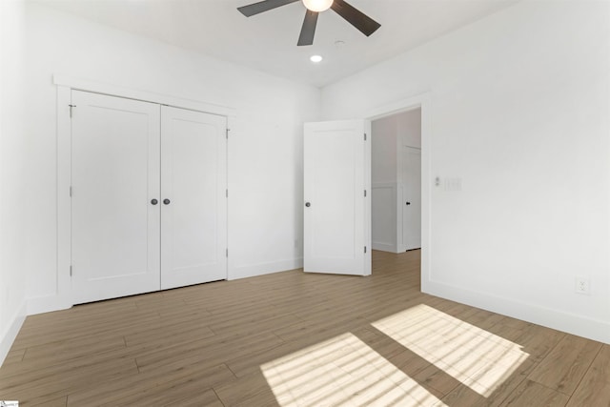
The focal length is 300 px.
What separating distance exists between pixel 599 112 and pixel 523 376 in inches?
73.5

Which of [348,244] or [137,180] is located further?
[348,244]

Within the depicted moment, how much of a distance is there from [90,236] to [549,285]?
3983 millimetres

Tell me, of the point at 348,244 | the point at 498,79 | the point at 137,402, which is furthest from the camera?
the point at 348,244

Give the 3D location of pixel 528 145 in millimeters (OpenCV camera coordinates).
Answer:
(1829, -476, 2424)

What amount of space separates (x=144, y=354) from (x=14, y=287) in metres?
1.18

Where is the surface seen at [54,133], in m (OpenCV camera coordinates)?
(-2.22, -0.62, 2.63)

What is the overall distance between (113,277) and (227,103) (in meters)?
2.29

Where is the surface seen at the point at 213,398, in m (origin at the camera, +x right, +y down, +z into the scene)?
(-0.44, 0.95, 1.44)

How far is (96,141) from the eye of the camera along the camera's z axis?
2.81 m

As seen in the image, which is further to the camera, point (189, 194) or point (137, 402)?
point (189, 194)

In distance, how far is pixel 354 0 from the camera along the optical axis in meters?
2.46

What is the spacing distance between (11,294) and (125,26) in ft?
8.24

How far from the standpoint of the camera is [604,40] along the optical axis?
2070 millimetres

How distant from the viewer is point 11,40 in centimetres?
206

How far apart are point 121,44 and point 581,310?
15.0 feet

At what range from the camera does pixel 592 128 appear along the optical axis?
6.94ft

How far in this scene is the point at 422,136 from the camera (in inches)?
127

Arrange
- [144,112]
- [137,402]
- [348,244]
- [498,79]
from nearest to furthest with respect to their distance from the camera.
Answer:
[137,402] → [498,79] → [144,112] → [348,244]

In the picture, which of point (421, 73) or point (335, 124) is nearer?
point (421, 73)

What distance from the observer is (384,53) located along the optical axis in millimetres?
3441

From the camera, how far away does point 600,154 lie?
2.08 metres

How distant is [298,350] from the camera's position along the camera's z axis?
1.91 m
